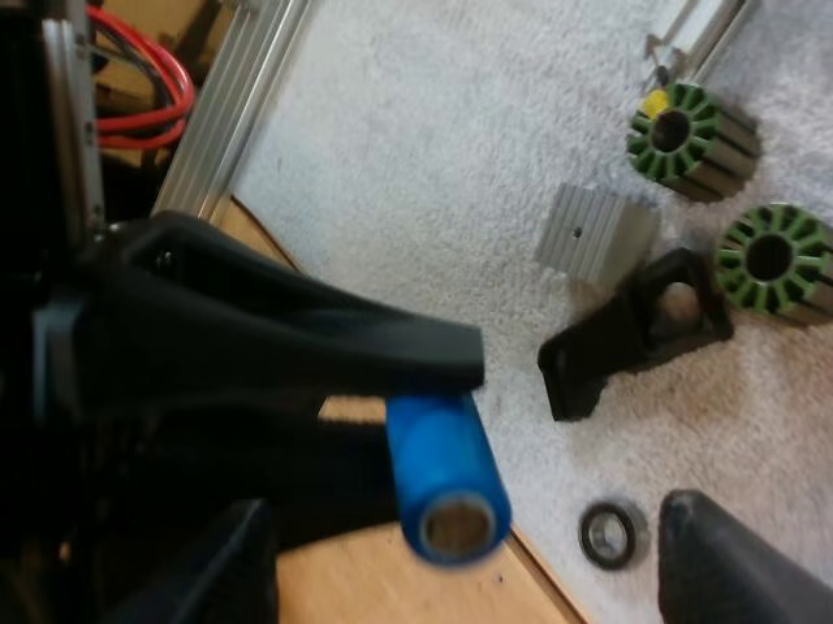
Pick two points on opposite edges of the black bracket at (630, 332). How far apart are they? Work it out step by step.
Physical span ≈ 9.0 cm
Opposite edges: (544, 380), (711, 288)
Span in the image = √((711 - 544)² + (380 - 288)²) = 191 px
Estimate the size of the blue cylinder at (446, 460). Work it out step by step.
Physical span ≈ 3.0 cm
Opposite edges: (437, 397), (462, 563)
Span in the image = √((462 - 437)² + (563 - 397)²) = 168 px
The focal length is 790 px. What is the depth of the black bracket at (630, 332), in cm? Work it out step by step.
Distance from the camera = focal length × physical span / span in the image = 790 × 9.0 / 191 = 37.2 cm
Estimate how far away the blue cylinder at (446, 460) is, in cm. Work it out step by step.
Distance from the camera = focal length × physical span / span in the image = 790 × 3.0 / 168 = 14.1 cm
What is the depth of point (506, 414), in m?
0.411
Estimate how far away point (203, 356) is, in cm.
13.8
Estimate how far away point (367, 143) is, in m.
0.520
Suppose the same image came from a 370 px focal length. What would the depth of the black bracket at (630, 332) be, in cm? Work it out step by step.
Distance from the camera = focal length × physical span / span in the image = 370 × 9.0 / 191 = 17.4 cm
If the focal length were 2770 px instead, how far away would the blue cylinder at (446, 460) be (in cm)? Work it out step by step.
Distance from the camera = focal length × physical span / span in the image = 2770 × 3.0 / 168 = 49.5 cm
